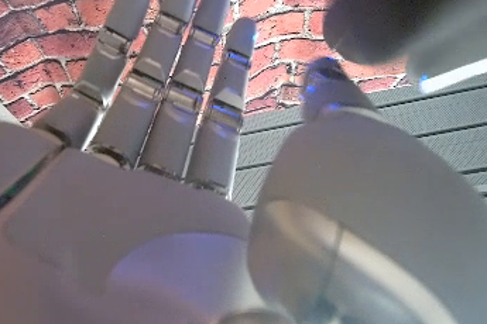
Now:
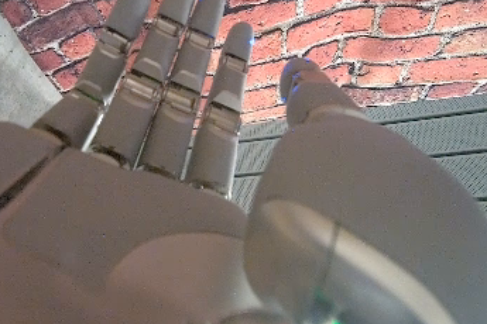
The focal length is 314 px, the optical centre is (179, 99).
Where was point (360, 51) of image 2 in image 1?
[295, 52]
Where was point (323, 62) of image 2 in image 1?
[263, 64]
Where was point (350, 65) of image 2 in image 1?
[287, 65]
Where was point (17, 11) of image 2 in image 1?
out of view
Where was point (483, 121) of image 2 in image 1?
[410, 111]
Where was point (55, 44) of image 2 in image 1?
out of view
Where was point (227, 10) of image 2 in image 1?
hidden
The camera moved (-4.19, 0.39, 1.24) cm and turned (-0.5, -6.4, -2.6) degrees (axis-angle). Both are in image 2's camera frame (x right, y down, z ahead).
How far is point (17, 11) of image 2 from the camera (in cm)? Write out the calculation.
Match in image 1: out of view, so can't triangulate
Depth ≈ 68.3 cm
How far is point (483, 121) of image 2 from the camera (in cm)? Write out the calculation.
Match in image 1: (410, 111)
Lens distortion: small
With the camera's turn undone = (410, 111) rotated by (0.5, 6.4, 2.6) degrees = (468, 122)
Parallax in x = 468 − 483 = -15 px
Pixels from centre = 468 − 179 = 289 px
Depth = (focal length × move right − pixels from centre × move ahead) ÷ parallax = (314 × (-4.19) − 289 × 1.24) ÷ (-15) = (-1315.66 − 358.36) ÷ (-15) = -1674.02 ÷ (-15) = 111.6 cm
